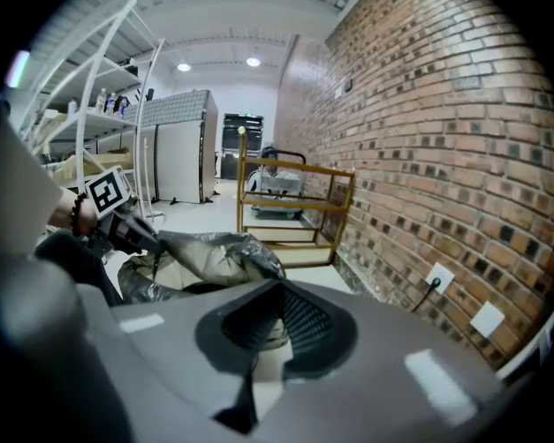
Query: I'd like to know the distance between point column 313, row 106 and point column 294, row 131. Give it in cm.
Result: approximately 82 cm
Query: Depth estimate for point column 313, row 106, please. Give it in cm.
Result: approximately 132 cm
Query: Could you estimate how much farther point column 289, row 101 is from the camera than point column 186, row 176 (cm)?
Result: approximately 67 cm
